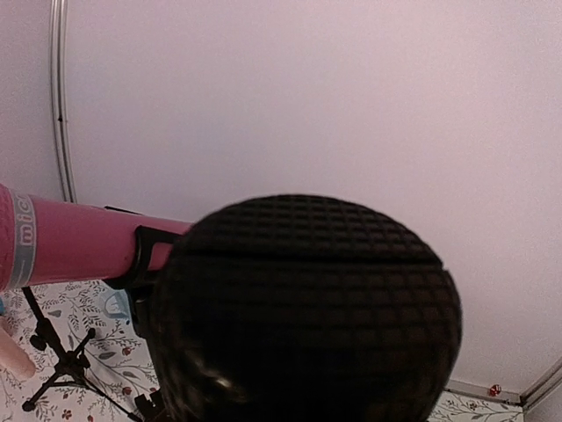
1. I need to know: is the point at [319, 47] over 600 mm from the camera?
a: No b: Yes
a
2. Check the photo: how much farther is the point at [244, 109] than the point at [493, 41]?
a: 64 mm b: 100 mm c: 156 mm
c
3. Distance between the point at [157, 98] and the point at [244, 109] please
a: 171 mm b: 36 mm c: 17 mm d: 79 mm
a
